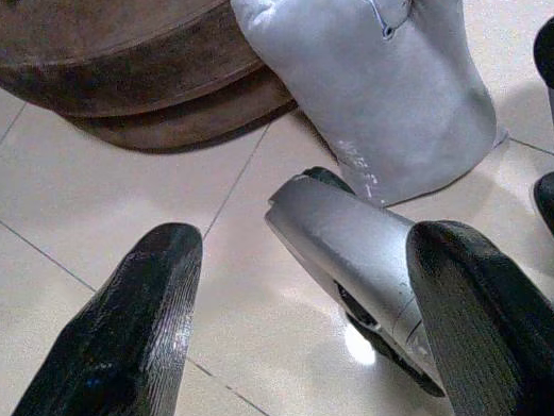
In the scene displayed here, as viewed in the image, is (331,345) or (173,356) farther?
(331,345)

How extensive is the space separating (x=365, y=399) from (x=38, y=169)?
78.0cm

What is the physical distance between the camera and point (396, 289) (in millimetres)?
287

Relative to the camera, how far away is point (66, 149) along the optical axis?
90.7cm

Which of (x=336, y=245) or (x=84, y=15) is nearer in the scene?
(x=336, y=245)

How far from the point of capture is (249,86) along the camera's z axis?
2.139ft

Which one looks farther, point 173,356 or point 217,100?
point 217,100

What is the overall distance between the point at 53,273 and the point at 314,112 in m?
0.607

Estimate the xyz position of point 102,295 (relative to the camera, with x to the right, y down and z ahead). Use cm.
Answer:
(-2.9, 1.4, 7.1)

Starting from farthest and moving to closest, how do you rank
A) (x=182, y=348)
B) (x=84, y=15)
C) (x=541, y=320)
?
(x=84, y=15) > (x=182, y=348) > (x=541, y=320)

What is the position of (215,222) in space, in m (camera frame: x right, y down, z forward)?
(-0.110, 0.027, 0.774)

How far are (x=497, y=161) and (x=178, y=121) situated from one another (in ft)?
1.668

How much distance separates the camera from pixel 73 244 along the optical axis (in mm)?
841

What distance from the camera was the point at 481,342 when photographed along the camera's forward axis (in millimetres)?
72

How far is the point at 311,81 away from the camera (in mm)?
528

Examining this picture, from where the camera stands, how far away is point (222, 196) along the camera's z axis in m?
0.784

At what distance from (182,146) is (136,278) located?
2.590 ft

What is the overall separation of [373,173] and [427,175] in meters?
0.081

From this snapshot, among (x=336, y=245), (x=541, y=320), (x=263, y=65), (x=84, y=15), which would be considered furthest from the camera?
(x=263, y=65)

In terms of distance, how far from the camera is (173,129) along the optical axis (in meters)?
0.723

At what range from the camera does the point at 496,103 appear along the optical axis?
0.699m

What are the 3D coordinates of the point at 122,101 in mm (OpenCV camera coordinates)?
(-213, -147, 593)

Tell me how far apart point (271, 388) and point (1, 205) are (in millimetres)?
690
